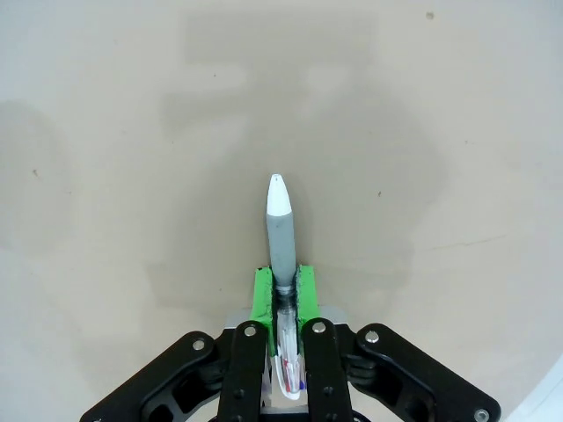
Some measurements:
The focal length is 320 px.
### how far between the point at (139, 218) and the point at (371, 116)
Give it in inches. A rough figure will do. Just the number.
4

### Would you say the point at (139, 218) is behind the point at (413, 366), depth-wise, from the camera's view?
yes

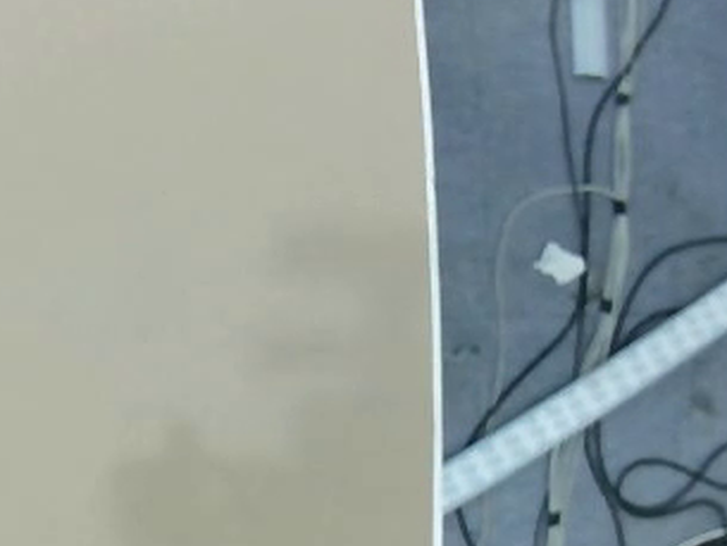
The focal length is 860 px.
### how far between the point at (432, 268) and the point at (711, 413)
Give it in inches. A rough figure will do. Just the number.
42

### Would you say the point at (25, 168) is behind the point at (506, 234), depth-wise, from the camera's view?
no

